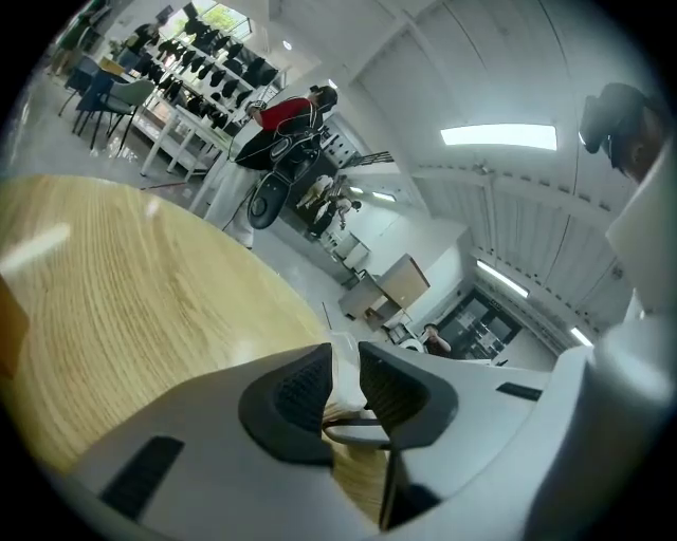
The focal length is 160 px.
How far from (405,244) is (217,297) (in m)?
3.838

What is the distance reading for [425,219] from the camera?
3.537 meters

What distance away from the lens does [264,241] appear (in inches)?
87.79

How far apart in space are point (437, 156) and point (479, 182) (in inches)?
35.09

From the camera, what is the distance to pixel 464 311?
401.8 cm

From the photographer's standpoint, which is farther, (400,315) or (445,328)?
(445,328)

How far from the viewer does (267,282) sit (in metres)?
0.289

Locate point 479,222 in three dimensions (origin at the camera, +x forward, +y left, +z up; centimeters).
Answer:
(236.3, -261.3, 84.3)

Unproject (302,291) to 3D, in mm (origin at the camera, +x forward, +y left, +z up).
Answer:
(1990, 487, -306)

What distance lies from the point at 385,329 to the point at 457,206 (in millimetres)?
3036

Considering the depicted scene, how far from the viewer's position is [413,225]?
3.711 m

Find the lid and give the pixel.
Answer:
(344, 386)

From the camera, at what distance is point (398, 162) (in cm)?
265.3

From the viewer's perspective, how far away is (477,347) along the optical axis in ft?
10.856

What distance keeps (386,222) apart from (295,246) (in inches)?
110.58

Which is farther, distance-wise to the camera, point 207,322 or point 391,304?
point 391,304

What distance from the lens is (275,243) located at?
8.153 ft

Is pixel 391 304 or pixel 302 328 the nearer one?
pixel 302 328
